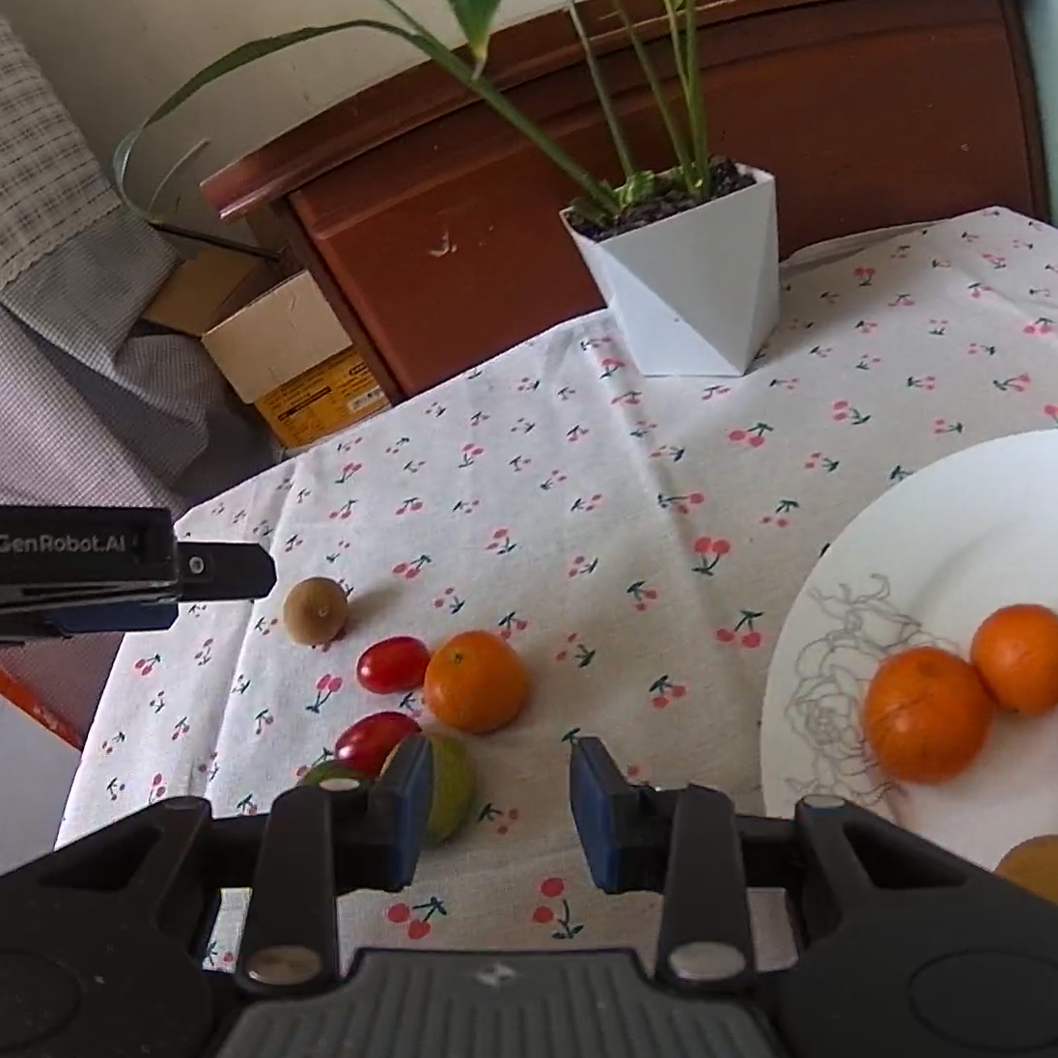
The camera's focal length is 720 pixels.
[request] Would a small pan to the right move the white plate at <1032, 508> closer to the edge of the picture?
[reply] no
[request] If you push the kiwi at <319, 603> toward the centre of the photo, on which side of it are you, left or right?
[reply] left
